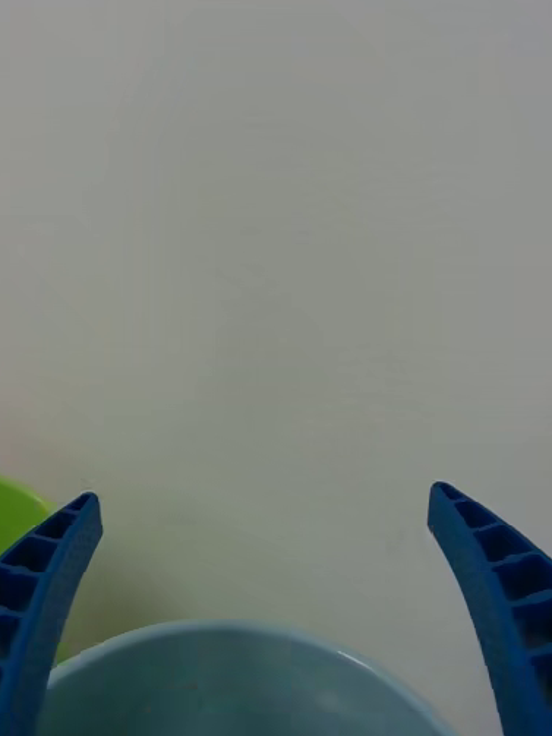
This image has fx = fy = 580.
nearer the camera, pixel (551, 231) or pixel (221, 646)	Pixel (221, 646).
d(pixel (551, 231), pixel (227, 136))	0.178 m.
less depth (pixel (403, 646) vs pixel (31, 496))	Pixel (31, 496).
